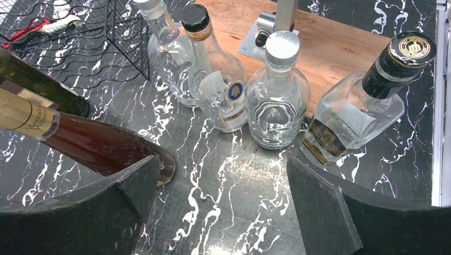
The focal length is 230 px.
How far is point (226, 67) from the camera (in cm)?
30.1
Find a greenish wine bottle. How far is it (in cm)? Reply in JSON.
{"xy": [24, 81], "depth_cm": 38.0}
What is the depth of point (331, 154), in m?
0.308
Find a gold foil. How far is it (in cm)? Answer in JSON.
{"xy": [25, 117], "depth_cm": 18.3}
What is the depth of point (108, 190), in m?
0.088
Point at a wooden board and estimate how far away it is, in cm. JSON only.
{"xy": [342, 49], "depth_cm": 46.3}
